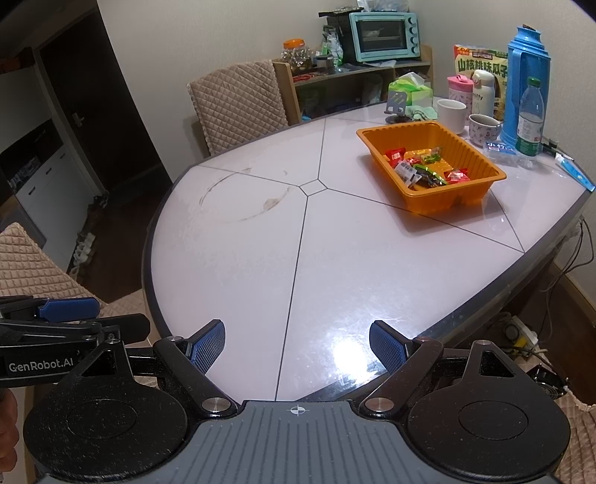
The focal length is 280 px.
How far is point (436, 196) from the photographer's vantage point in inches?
16.00

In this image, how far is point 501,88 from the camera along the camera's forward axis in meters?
0.572

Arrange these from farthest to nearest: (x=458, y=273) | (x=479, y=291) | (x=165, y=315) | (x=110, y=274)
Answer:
(x=110, y=274), (x=165, y=315), (x=458, y=273), (x=479, y=291)

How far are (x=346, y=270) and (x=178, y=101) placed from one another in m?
1.451

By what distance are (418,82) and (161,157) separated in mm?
1423

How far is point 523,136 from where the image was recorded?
0.440 metres

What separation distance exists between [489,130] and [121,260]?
2205mm

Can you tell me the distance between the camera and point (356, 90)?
1.523 meters

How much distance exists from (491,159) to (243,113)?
1.146 meters

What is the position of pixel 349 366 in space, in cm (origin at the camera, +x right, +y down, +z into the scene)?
(6.1, 13.0, 30.7)

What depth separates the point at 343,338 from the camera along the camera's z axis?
1.095ft

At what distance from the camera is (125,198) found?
8.003ft

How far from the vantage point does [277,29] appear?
116.7cm

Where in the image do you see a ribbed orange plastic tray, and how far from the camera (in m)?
(480, 156), 0.430 m

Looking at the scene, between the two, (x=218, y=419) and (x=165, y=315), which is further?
(x=165, y=315)

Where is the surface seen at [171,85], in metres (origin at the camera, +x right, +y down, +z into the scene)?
(-0.695, -0.941, 1.199)

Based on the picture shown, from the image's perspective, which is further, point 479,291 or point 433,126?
point 433,126

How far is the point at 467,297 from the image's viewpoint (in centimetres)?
32.8
